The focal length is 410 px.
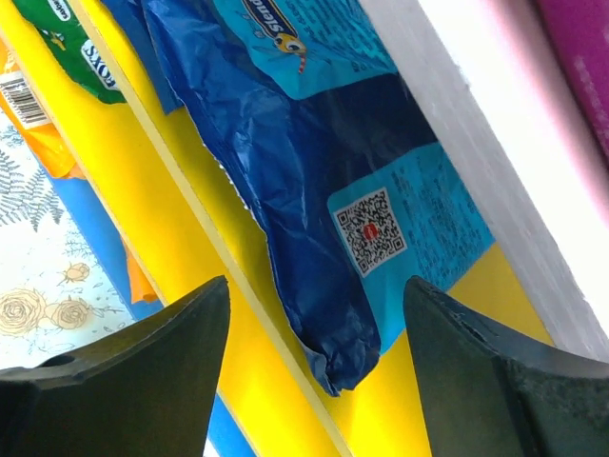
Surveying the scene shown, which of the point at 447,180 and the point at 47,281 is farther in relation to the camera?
the point at 47,281

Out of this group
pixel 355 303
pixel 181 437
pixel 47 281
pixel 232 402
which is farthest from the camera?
pixel 47 281

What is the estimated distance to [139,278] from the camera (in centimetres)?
36.7

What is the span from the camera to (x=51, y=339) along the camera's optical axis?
0.370m

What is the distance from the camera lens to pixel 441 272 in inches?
7.66

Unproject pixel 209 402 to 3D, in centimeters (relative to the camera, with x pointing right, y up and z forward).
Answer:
(-2.8, -5.2, 12.2)

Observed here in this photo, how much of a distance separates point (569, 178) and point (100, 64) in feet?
1.005

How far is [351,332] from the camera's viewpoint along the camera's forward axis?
0.161 m

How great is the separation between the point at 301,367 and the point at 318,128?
102 mm

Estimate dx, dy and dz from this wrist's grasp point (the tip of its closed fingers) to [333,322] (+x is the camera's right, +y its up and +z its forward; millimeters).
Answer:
(7, -16, 10)

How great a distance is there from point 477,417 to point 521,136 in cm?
5.6

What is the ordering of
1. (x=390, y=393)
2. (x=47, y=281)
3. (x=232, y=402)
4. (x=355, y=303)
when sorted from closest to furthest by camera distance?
(x=355, y=303), (x=390, y=393), (x=232, y=402), (x=47, y=281)

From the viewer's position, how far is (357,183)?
16.6 centimetres

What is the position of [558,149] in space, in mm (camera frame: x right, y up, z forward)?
(53, 17, 84)

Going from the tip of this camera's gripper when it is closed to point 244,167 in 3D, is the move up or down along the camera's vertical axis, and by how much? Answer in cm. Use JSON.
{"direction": "up", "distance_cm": 4.2}

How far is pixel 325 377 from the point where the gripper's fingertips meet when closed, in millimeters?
42

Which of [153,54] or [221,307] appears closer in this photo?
[221,307]

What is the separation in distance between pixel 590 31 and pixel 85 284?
422 mm

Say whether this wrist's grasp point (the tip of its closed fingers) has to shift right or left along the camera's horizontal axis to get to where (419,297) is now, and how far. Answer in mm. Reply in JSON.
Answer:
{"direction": "right", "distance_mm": 31}

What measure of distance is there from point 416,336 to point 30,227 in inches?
15.32

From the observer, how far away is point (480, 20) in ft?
0.270

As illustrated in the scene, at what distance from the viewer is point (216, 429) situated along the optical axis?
1.317ft

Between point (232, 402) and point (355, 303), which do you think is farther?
point (232, 402)

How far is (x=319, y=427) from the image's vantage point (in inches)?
12.55

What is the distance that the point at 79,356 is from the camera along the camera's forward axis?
0.079 m

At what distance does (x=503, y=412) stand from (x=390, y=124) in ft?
0.445

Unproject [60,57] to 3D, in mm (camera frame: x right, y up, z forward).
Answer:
(-168, 118, 288)
